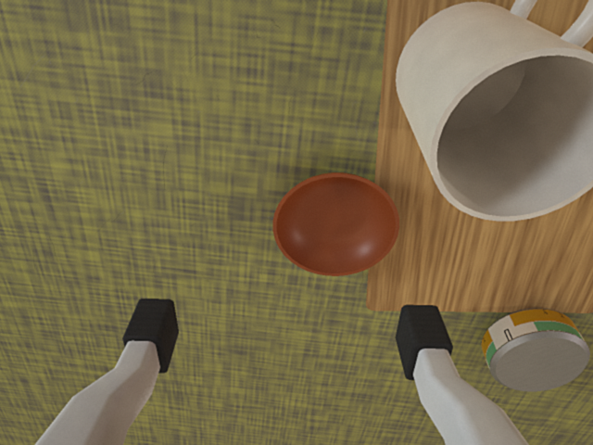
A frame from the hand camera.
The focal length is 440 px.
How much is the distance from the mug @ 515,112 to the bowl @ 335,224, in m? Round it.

0.15

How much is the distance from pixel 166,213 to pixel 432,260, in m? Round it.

0.24

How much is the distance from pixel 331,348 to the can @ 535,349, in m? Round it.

0.19

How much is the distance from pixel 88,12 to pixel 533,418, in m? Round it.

0.60

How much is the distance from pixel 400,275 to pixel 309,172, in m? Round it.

0.13

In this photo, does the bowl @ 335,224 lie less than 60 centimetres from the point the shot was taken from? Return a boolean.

True

